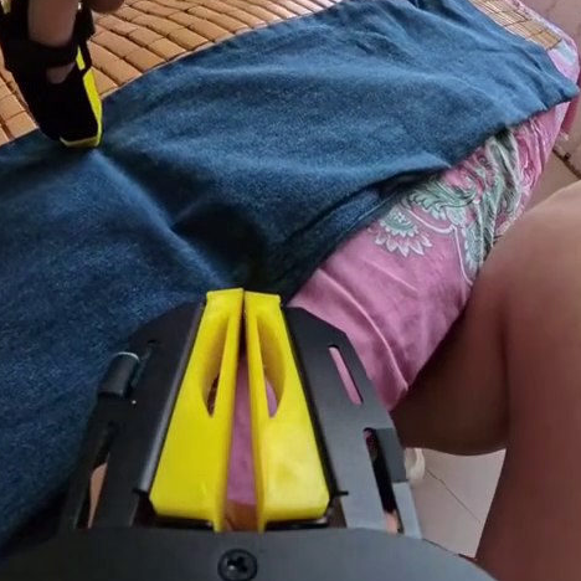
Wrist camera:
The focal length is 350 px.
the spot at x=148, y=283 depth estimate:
0.179 m
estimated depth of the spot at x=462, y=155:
0.274 m
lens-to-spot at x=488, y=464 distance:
0.736 m
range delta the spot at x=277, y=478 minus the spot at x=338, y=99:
-0.198 m
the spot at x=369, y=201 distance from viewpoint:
0.226 m
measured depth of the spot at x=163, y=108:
0.238 m
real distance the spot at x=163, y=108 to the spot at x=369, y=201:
0.171 m
